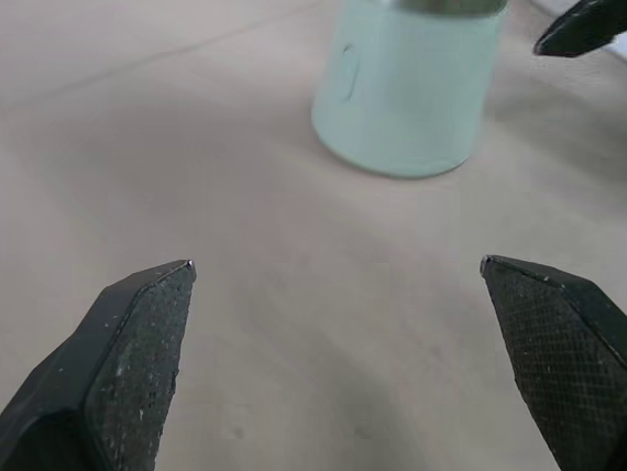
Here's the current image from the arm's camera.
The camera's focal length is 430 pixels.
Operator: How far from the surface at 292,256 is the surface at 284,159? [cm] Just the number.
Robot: 5.5
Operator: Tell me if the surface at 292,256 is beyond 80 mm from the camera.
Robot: Yes
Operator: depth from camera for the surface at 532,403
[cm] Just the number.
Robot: 7.9
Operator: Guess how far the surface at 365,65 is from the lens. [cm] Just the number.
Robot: 16.9
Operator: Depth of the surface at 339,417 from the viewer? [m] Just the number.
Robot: 0.117
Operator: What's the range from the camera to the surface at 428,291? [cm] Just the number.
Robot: 14.7
